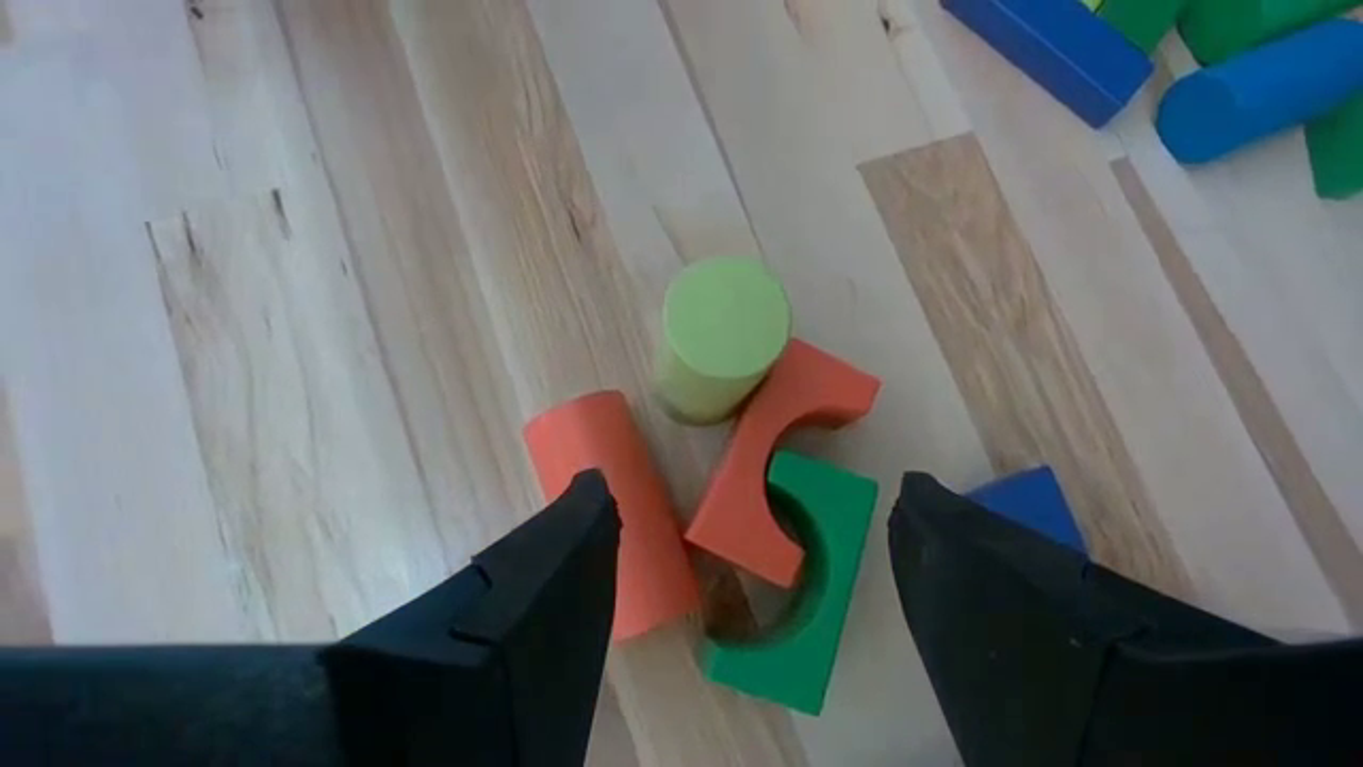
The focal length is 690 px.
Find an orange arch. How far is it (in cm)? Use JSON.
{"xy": [765, 444], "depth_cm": 17.9}
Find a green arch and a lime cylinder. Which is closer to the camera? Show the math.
Green arch: pixel (810, 586), depth ≈ 18.1 cm
Lime cylinder: pixel (714, 337), depth ≈ 15.4 cm
Depths: 15.4 < 18.1
Closer: lime cylinder
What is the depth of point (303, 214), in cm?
21.0
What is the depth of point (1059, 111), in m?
0.248
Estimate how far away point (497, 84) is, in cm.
22.7
